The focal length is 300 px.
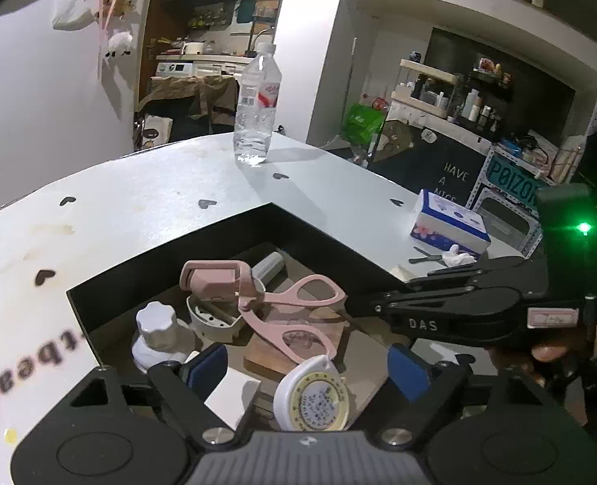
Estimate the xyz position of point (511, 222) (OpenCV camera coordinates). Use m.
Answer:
(1.030, -0.130, 1.207)

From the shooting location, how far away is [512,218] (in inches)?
47.23

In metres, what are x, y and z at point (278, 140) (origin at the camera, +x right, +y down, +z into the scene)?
(-0.049, -0.241, 0.685)

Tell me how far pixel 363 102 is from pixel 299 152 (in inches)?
62.60

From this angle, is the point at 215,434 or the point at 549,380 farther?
the point at 549,380

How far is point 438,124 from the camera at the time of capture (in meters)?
1.356

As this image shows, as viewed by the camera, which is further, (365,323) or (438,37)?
(438,37)

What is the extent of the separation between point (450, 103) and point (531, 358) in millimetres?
1579

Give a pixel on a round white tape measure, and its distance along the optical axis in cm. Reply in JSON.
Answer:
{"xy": [312, 395], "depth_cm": 16.5}

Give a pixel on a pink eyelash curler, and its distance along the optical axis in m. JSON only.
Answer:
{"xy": [245, 304], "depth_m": 0.210}

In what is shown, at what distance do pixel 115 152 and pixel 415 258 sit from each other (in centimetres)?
109.1

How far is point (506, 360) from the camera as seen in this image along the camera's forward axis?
146 mm

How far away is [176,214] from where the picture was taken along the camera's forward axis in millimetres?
363

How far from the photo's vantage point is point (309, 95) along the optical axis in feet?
5.439

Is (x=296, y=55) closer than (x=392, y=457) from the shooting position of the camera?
No

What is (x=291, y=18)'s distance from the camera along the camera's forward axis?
59.45 inches

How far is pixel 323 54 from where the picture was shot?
1.499m

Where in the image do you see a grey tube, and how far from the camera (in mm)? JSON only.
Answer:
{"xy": [270, 266], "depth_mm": 279}

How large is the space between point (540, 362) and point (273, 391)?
182 mm

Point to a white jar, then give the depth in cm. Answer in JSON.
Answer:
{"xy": [156, 334], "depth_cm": 18.0}

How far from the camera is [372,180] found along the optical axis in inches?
22.83

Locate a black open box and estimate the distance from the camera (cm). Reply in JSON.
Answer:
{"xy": [211, 241], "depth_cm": 24.3}

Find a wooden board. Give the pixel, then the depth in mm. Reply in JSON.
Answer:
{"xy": [268, 355], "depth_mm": 203}
